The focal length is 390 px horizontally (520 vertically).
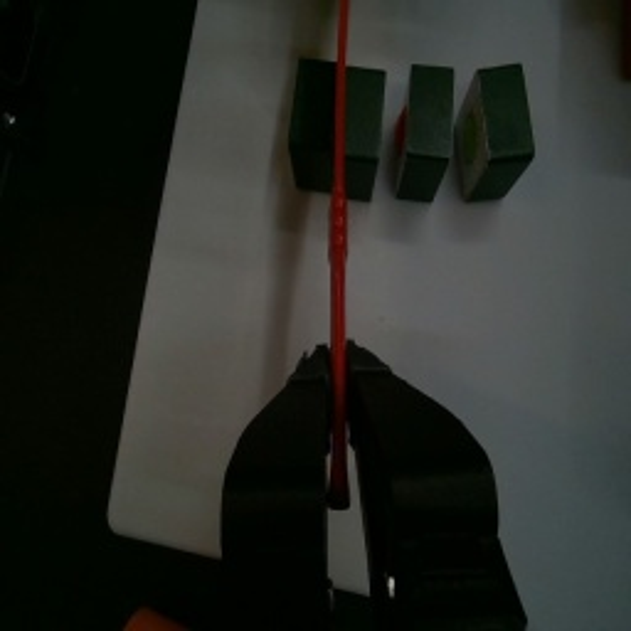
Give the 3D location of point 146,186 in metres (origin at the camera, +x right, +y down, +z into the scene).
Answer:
(-0.098, -0.056, 0.218)

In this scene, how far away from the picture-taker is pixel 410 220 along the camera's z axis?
20.8 centimetres

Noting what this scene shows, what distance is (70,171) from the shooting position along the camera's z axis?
0.22m

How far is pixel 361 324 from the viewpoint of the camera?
0.20 meters

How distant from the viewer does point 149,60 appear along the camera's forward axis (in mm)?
229

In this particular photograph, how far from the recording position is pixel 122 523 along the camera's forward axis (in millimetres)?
194

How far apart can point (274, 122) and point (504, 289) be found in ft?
0.47

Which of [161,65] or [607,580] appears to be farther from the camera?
[161,65]

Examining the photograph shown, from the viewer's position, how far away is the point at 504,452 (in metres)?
0.19

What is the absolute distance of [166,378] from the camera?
20.3 cm

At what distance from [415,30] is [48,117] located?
220mm

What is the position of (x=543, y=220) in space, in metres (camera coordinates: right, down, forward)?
(0.121, -0.038, 0.204)

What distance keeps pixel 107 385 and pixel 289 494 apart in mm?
171

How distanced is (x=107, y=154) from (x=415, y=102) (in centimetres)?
17.3

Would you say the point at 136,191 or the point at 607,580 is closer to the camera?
the point at 607,580

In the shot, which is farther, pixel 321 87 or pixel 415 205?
pixel 415 205

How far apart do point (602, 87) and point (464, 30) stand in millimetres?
79

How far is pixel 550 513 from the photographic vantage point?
0.609 ft

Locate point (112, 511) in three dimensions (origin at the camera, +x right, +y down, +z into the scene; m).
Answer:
(-0.105, 0.075, 0.196)

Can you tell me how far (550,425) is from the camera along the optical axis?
0.627 ft

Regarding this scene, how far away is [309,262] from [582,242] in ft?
0.48
